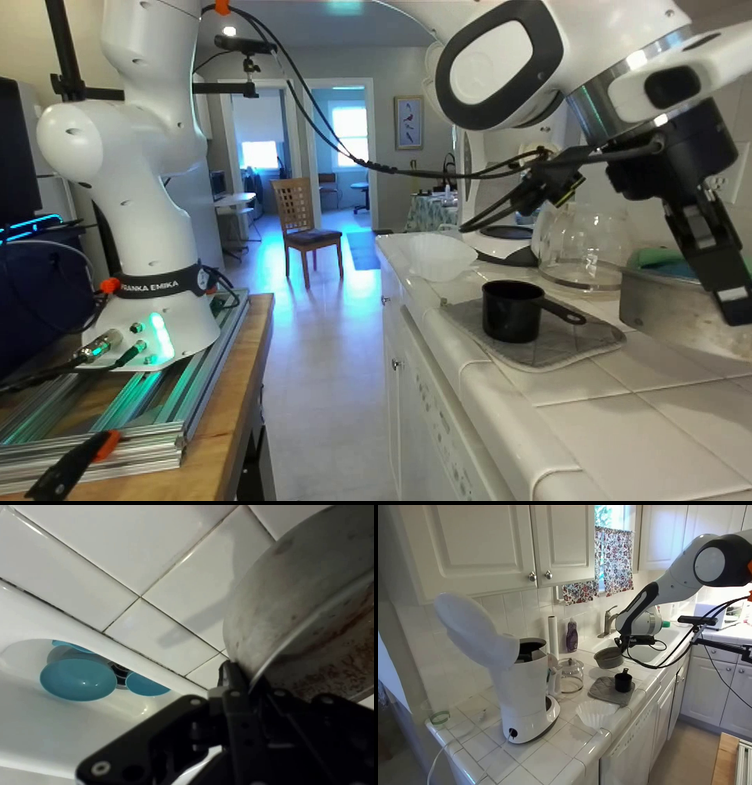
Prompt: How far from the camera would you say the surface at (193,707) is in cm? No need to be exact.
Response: 12

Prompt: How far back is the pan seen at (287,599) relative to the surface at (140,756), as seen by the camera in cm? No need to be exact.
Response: 3

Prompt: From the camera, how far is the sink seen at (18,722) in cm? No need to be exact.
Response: 56

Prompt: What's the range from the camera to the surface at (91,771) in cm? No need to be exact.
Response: 8

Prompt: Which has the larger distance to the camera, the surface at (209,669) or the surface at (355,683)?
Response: surface at (209,669)

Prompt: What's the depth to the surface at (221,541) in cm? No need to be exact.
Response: 22

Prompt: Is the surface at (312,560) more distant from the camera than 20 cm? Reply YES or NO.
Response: NO.

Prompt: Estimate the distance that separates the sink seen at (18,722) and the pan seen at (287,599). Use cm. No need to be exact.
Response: 59

